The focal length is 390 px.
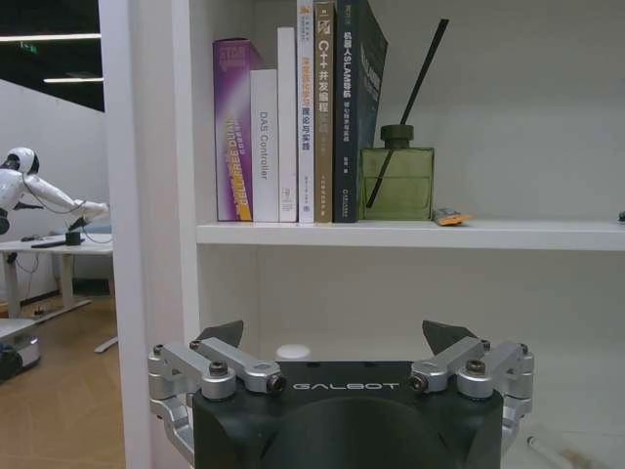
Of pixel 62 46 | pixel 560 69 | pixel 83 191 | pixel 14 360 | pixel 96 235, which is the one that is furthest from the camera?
pixel 62 46

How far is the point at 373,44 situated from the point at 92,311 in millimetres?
3664

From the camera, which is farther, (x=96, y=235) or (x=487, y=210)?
(x=96, y=235)

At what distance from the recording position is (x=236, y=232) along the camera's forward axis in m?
0.386

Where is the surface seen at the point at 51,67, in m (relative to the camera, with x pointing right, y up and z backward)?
(-3.079, 2.018, -4.468)

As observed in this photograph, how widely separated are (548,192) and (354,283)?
32.2cm

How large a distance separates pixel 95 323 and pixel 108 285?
0.852 meters

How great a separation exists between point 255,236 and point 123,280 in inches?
15.46

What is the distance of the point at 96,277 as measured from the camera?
3863mm

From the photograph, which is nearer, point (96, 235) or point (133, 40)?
point (133, 40)

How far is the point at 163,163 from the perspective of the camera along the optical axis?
633 millimetres

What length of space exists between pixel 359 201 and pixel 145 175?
0.378 m

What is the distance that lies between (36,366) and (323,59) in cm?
280.6

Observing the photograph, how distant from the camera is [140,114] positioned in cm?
62.6

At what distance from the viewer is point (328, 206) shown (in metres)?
0.424

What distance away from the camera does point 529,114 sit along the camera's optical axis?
1.835 ft

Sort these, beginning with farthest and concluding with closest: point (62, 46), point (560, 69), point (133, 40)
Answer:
point (62, 46) → point (133, 40) → point (560, 69)

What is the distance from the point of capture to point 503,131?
567 mm

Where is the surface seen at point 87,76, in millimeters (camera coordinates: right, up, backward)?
(-2655, 1915, -4468)

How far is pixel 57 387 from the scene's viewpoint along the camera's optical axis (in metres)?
2.137

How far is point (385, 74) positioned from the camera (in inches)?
22.70

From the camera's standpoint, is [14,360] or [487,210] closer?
[487,210]

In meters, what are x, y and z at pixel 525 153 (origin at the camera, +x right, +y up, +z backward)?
(0.316, 0.128, -0.567)
